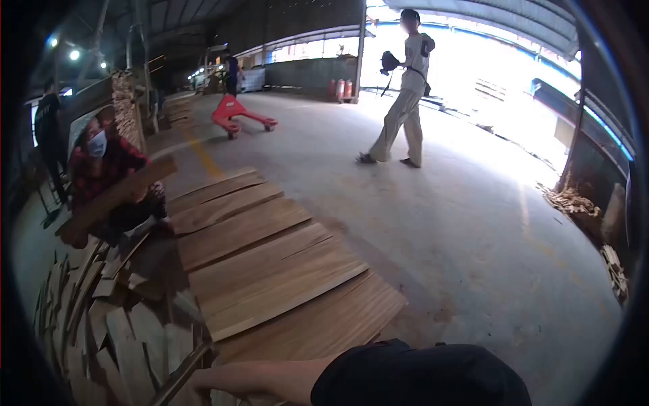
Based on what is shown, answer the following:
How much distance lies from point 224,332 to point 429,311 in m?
0.771

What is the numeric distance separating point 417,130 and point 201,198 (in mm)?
1891

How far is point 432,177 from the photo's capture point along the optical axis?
179.4cm

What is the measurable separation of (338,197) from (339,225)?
27.3 cm

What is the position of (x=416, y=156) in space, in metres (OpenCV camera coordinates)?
(0.946, -0.521, 1.931)

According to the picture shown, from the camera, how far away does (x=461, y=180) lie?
172.1 centimetres

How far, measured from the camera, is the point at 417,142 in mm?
1860

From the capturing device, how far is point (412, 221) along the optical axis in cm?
119.7

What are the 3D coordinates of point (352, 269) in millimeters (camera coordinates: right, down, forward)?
(89, 190, 608)

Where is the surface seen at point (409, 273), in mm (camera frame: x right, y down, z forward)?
(405, 310, 885)

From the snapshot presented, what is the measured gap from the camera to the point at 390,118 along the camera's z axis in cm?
160.9

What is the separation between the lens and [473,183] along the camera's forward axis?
1.681 metres

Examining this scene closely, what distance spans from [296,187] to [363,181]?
53.6 cm

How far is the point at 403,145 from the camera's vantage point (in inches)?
75.66

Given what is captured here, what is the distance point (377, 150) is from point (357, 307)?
5.232 ft

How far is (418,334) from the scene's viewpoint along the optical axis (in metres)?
0.624

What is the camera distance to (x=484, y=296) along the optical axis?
730 mm

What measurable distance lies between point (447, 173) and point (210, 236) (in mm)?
2111

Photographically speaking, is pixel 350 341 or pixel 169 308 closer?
pixel 350 341
